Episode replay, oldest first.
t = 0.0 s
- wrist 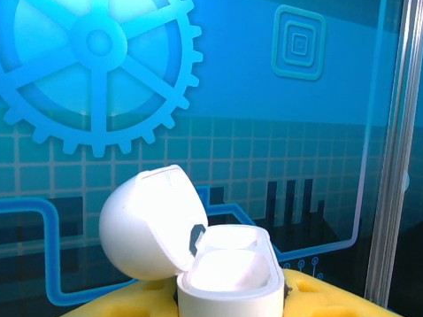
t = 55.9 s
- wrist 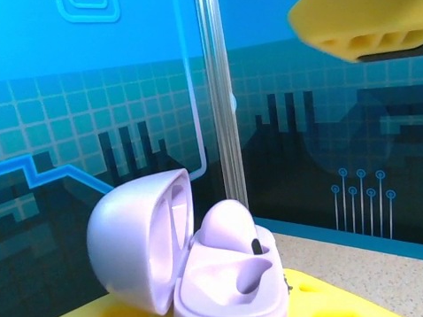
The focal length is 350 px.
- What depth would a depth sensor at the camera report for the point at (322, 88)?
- 67.1 cm
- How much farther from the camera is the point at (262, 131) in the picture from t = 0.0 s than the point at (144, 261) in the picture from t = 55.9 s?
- 52.5 cm
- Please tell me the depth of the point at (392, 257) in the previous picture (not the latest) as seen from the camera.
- 73.8 cm
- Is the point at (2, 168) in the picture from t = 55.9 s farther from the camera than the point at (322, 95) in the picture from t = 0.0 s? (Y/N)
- N
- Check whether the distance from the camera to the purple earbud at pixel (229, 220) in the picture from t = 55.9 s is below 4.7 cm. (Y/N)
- N
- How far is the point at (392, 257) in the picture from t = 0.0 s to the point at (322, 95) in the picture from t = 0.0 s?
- 40.4 cm
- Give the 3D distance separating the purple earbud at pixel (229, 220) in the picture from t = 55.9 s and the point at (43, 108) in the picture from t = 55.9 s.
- 52.6 cm
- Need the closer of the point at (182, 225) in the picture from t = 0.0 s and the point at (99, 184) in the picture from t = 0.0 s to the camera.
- The point at (182, 225) in the picture from t = 0.0 s
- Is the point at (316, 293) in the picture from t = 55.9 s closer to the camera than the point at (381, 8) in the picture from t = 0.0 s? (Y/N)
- Y
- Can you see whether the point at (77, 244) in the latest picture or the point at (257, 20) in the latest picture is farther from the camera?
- The point at (257, 20) in the latest picture
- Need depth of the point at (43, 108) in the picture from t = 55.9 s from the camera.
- 53.1 cm
